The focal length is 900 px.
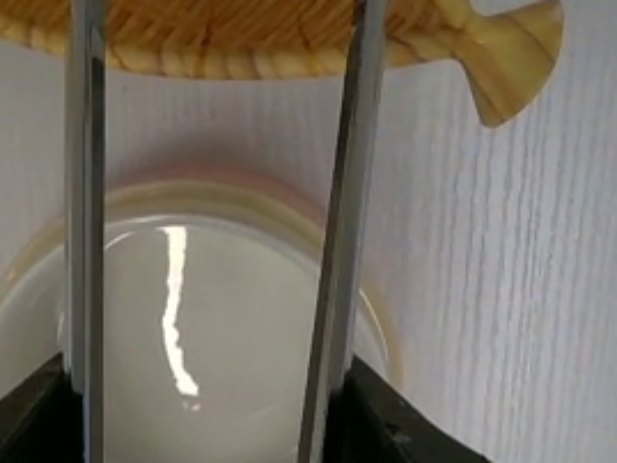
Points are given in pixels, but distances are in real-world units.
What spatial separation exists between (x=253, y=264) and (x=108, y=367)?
56 millimetres

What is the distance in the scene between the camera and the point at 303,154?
0.269 m

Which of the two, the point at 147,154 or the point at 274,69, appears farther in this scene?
the point at 147,154

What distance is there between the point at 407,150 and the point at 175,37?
78 mm

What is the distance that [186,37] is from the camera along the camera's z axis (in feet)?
0.766

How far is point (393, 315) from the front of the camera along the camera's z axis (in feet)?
0.922

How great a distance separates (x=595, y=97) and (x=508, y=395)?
0.095 meters

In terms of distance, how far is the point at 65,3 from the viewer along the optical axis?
0.782 feet

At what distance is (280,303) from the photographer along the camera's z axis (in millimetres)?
272

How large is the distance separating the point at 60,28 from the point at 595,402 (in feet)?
0.645

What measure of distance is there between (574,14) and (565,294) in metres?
0.083

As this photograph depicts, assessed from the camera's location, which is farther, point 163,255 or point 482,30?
point 163,255

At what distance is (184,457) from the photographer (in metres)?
0.285

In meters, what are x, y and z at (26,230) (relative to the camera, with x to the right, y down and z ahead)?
(-0.088, 0.000, 0.273)

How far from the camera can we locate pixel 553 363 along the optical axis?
286mm

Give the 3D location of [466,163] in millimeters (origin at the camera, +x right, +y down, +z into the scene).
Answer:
(46, -20, 271)

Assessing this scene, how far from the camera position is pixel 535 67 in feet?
0.696

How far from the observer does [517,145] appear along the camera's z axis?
27.0cm

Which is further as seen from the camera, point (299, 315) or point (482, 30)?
point (299, 315)

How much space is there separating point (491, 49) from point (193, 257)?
0.106 m

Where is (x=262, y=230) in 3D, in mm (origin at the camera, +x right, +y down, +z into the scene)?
(-12, 0, 220)
